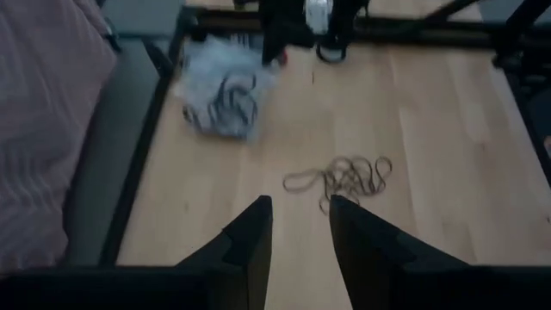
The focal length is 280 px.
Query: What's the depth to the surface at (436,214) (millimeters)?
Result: 463 millimeters
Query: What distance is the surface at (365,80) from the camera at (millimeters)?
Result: 592 millimeters
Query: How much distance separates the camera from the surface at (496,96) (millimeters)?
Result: 575 millimeters
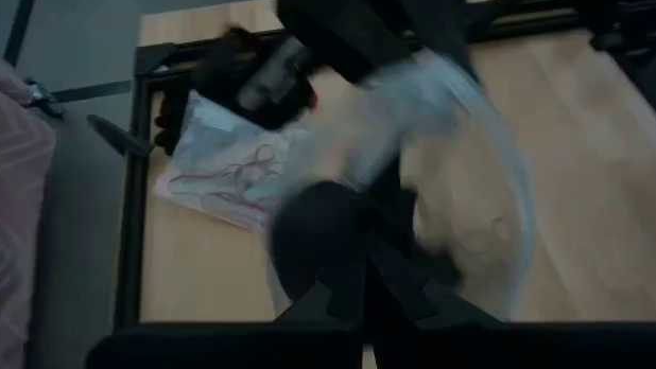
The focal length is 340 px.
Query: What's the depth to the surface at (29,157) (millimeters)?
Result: 1039 millimeters
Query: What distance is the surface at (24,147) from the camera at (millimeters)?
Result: 1027 millimeters
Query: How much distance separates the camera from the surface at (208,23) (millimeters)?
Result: 589 millimeters
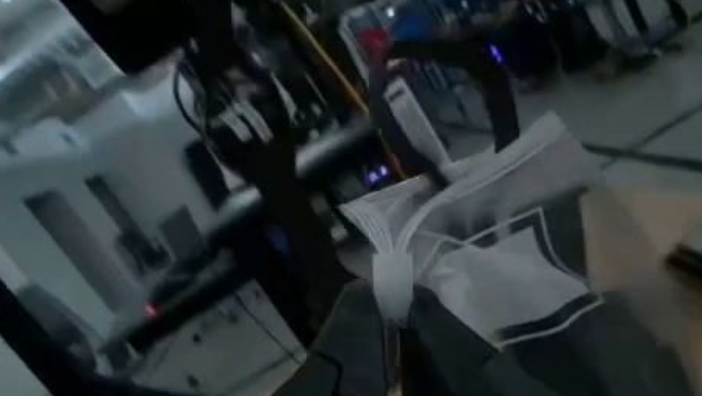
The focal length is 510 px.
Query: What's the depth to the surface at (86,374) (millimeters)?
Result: 647 millimeters
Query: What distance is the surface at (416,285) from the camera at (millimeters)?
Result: 101 millimeters
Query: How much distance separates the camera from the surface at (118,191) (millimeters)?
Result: 4752 millimeters
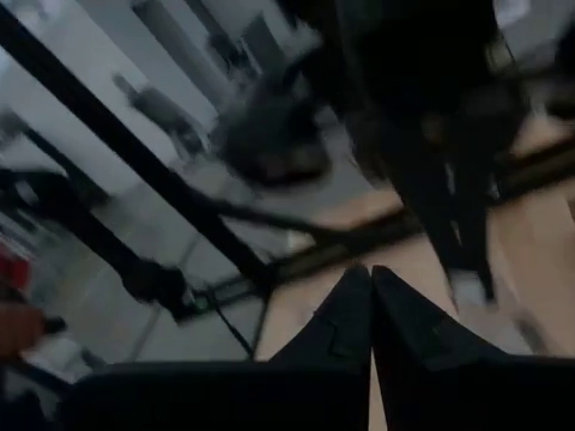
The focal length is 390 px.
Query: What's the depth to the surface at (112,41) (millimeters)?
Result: 4326 millimeters
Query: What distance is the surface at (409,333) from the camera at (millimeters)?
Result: 64 millimeters
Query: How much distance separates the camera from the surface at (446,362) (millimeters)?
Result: 54 millimeters
